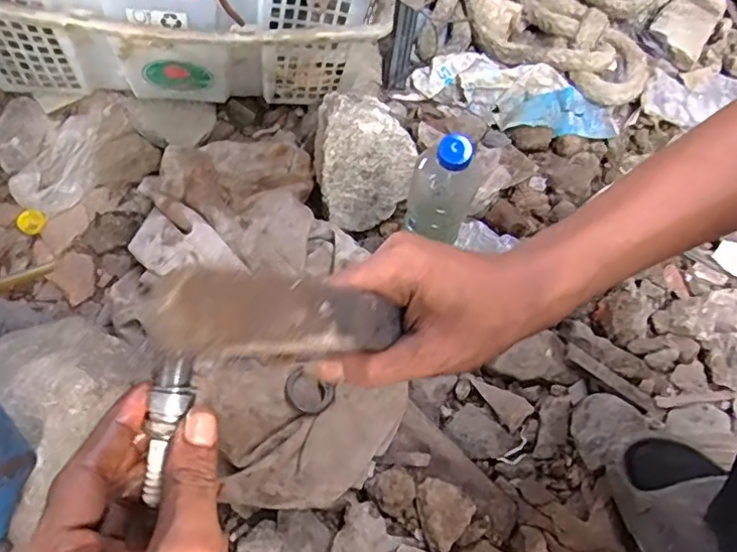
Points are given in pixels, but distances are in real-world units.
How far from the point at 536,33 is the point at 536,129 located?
6.11 inches

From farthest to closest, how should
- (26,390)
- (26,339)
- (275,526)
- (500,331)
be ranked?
(275,526)
(26,339)
(26,390)
(500,331)

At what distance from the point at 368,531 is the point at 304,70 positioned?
20.14 inches

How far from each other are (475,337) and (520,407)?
0.37 m

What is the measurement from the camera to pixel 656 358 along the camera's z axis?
25.58 inches

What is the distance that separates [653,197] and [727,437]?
0.41 metres

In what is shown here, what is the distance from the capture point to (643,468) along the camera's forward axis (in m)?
0.58

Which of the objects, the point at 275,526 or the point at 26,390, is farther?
the point at 275,526

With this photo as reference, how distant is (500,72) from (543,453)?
49.7 centimetres

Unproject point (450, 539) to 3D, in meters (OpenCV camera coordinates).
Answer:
(0.081, 0.261, 0.579)

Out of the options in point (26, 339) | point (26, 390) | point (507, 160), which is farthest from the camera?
point (507, 160)

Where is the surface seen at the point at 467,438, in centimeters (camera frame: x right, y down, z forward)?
(10.5, 17.3, 62.1)

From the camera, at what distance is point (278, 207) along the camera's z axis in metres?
0.62

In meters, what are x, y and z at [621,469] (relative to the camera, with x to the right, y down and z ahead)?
(0.246, 0.188, 0.569)

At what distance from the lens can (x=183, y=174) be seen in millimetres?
675

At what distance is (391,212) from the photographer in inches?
28.46

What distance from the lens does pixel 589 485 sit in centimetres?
60.1

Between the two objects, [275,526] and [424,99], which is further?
[424,99]

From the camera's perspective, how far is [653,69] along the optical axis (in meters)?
0.76

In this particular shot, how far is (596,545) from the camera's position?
1.874ft

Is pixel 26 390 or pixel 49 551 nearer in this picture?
pixel 49 551

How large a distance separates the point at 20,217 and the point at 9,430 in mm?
424

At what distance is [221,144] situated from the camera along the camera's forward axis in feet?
2.40
